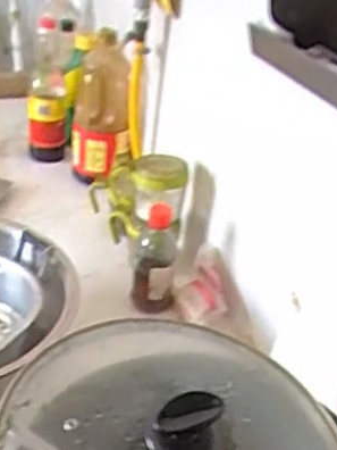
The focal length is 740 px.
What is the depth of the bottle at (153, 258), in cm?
108.0
